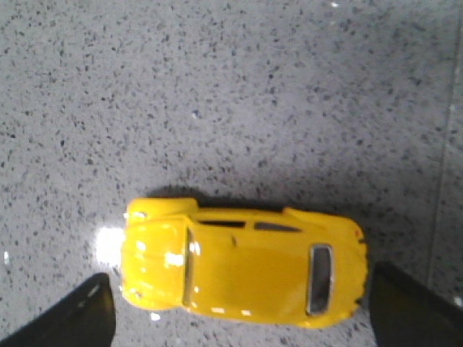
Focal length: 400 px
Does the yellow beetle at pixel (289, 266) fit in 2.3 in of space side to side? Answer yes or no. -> Yes.
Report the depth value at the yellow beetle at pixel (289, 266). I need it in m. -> Approximately 0.148 m.
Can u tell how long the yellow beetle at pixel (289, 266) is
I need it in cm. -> Approximately 10.1 cm.
